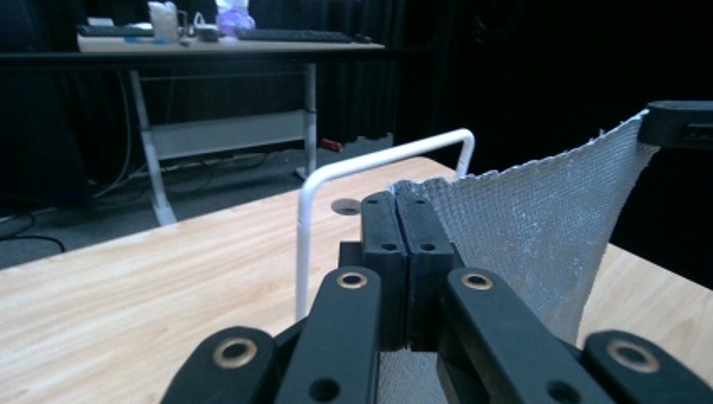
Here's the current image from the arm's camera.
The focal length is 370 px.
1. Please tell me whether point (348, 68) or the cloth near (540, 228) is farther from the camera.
That would be point (348, 68).
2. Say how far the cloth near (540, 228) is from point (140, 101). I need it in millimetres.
Looks like 1550 mm.
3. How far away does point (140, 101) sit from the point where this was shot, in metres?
I'd say 1.372 m.
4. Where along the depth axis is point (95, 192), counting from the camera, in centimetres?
The camera is 167.0 cm from point (95, 192).
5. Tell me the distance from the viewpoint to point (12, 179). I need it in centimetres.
137.0 cm or so.
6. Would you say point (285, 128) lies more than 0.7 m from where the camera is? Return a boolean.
true
